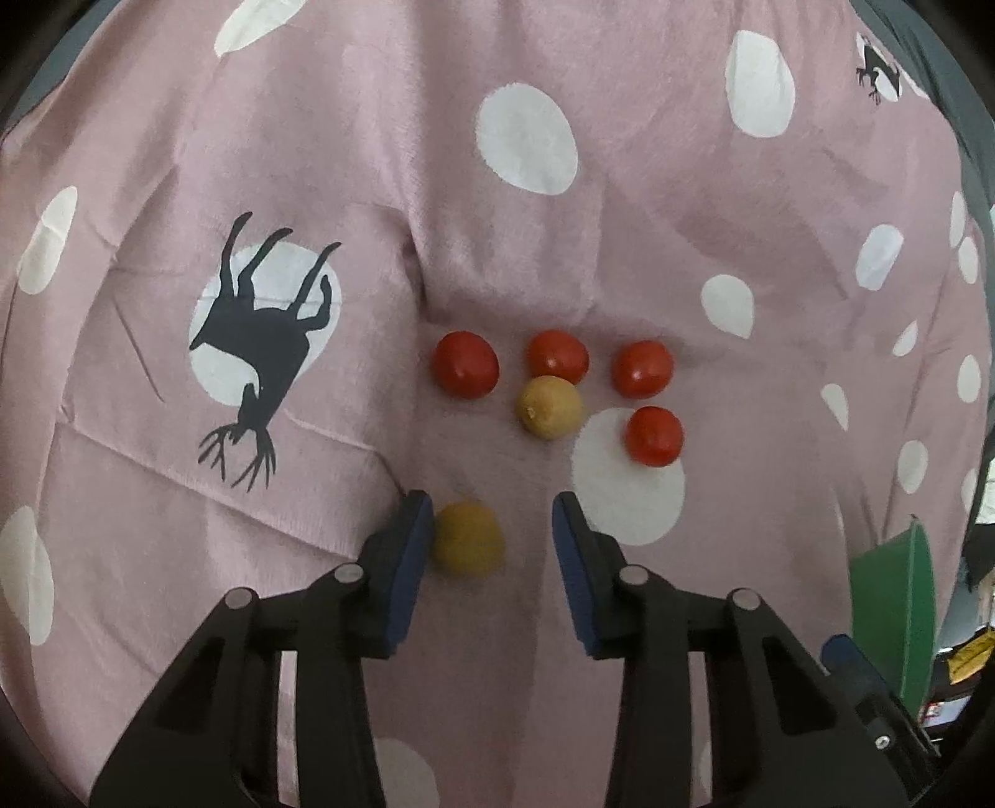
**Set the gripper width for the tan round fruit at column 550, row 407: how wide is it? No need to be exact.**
I'd say 29 mm.

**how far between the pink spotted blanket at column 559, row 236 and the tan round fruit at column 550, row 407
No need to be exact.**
88 mm or so.

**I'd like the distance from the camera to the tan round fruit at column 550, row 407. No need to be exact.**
Its depth is about 155 mm.

